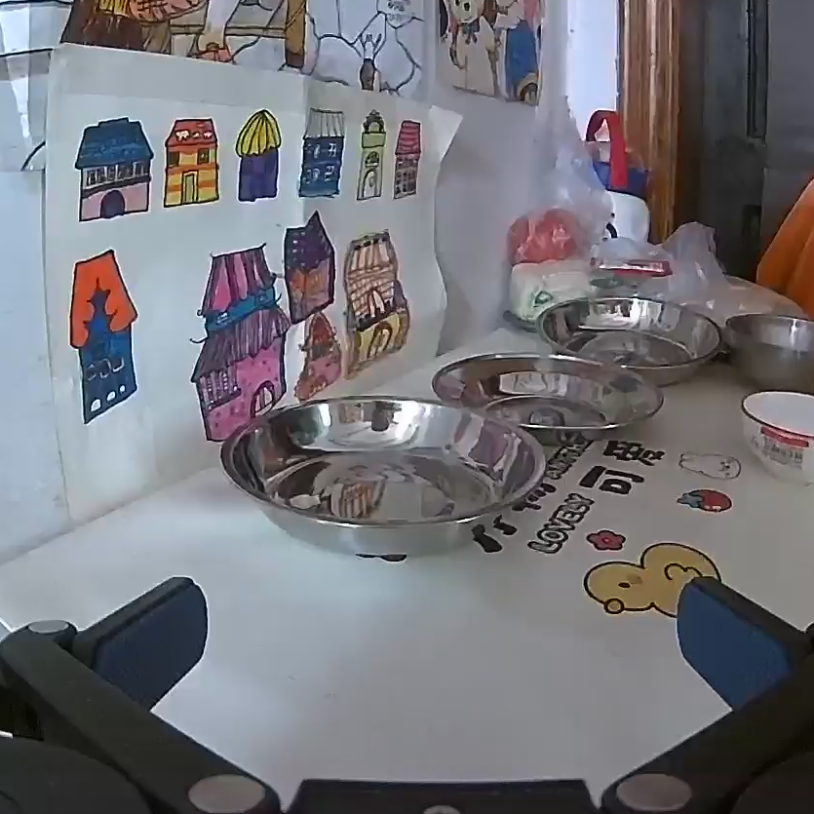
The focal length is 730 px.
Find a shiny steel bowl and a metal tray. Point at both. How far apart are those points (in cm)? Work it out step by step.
Shiny steel bowl: pixel (349, 474), depth ≈ 39.1 cm
Metal tray: pixel (561, 399), depth ≈ 54.2 cm
Offset across the image ≈ 14.5 cm
Depth offset = 54.2 - 39.1 = 15.1 cm
Distance = √(offset across the image² + depth offset²) = √(14.5² + 15.1²) = 20.9 cm
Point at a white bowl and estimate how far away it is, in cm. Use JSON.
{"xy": [804, 438], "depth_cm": 39.0}
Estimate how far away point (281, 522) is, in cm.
32.3
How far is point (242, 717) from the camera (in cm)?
23.0
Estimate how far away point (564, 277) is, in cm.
70.3
